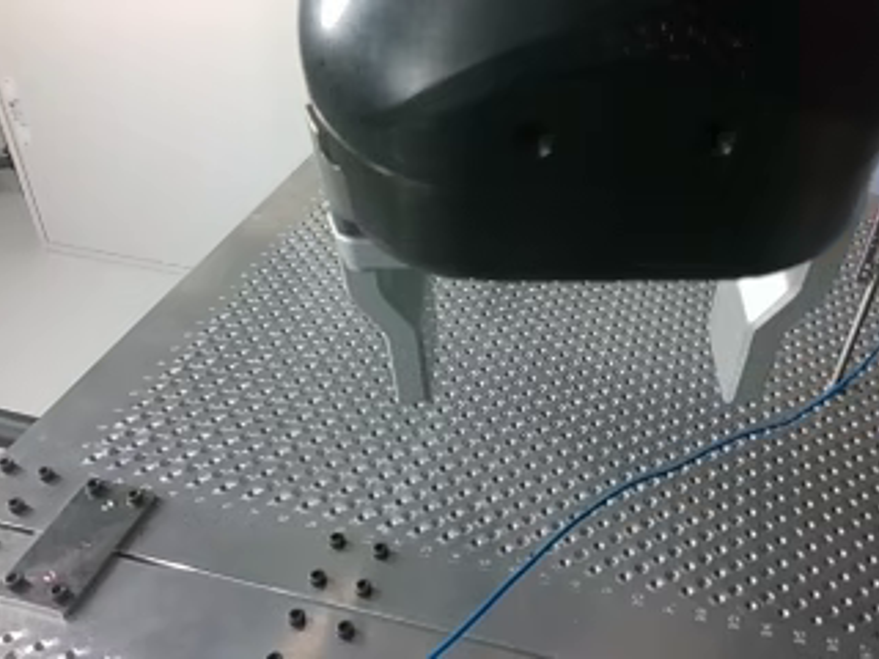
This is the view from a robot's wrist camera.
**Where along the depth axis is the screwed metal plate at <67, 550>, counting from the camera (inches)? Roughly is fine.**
21

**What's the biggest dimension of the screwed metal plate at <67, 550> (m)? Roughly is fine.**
0.09

